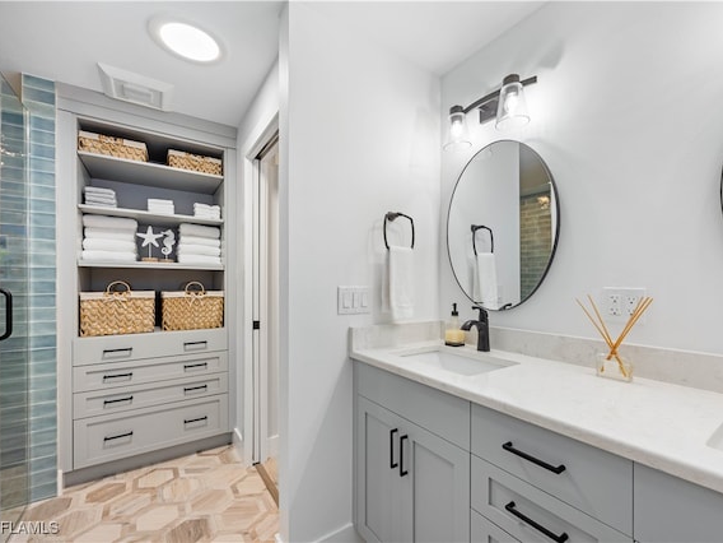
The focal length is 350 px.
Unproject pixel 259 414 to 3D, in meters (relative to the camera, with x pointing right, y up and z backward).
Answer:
(-0.65, -0.92, -2.32)

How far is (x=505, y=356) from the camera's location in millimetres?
1467

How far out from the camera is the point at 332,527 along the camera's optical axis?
1524 millimetres

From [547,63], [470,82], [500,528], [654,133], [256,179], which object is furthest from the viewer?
[256,179]

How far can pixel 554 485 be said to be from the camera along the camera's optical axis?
2.69 ft

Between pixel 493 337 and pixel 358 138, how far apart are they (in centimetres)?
110

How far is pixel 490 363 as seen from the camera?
1475 millimetres

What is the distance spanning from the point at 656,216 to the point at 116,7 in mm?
2208

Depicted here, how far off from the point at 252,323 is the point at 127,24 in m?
1.61

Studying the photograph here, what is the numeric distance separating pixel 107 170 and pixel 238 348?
4.78ft

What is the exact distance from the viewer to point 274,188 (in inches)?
96.1

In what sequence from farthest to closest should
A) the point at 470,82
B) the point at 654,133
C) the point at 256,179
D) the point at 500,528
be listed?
1. the point at 256,179
2. the point at 470,82
3. the point at 654,133
4. the point at 500,528

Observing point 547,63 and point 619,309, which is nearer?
point 619,309

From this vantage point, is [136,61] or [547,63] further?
[136,61]

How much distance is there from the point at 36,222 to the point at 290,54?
5.50 ft

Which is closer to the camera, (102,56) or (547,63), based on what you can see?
(547,63)

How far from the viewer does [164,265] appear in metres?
2.32

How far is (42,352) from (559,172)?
2703mm

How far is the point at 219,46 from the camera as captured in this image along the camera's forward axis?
5.67 ft

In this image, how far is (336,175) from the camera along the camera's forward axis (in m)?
1.55

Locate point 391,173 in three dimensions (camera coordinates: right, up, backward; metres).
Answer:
(0.15, 0.47, -1.72)

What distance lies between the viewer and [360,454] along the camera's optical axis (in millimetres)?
1523

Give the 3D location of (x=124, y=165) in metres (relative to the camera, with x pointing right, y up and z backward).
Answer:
(-1.49, 0.67, -2.32)
